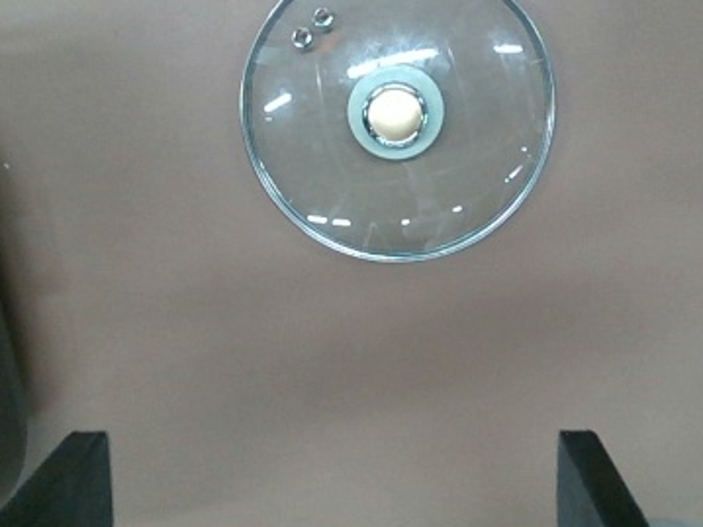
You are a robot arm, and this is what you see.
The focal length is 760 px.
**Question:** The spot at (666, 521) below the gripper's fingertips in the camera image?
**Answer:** Yes.

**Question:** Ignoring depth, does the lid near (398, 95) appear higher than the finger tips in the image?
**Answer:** Yes.

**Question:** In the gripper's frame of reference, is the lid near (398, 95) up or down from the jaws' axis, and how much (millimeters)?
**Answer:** It's 76 millimeters up.

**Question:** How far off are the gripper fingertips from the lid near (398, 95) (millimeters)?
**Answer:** It measures 411 millimeters.

